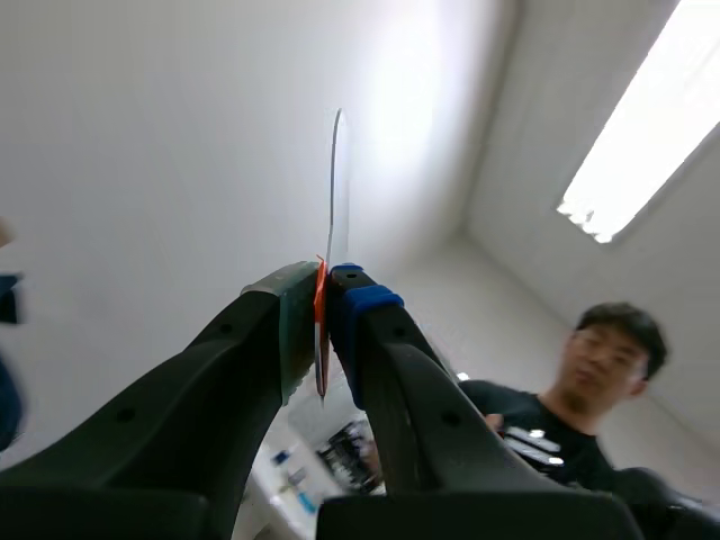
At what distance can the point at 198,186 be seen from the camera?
4.021 feet

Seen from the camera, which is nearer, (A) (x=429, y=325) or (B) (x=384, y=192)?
(B) (x=384, y=192)

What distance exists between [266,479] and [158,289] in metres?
1.160

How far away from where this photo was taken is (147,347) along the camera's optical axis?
1.572 meters

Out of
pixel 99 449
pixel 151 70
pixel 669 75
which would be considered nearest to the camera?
pixel 99 449

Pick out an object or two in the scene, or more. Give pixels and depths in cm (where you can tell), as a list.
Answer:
- person (596,360): 78.2 cm
- thin white disc (335,181)

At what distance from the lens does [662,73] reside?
1.292 m

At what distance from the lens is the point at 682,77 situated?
4.125 feet

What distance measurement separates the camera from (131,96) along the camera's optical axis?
94.2 centimetres

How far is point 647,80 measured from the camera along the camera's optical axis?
1340mm

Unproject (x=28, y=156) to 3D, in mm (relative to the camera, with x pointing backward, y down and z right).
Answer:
(-891, -227, -696)

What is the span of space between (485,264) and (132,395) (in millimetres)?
2792

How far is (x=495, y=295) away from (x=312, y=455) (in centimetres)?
140.6

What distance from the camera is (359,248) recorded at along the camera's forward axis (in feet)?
6.897

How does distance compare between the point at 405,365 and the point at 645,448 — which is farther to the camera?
the point at 645,448

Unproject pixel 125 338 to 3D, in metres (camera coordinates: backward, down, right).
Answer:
(-1.458, 0.236, -0.808)

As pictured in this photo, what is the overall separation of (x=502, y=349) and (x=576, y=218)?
3.036 feet

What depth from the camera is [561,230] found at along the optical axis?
208.2cm
